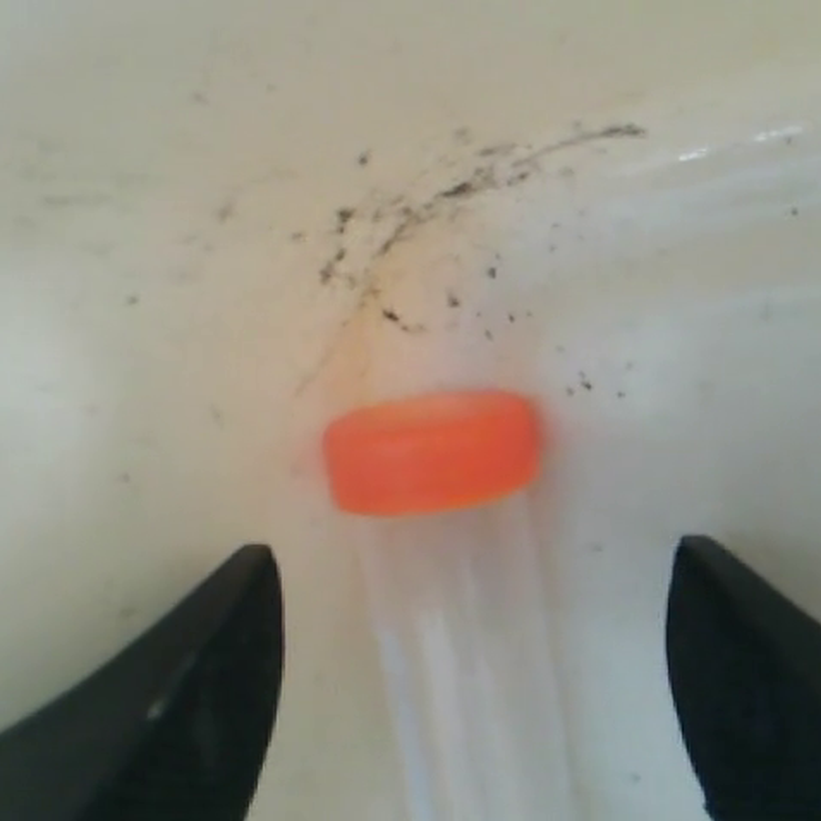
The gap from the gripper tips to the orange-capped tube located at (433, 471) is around 2 centimetres.
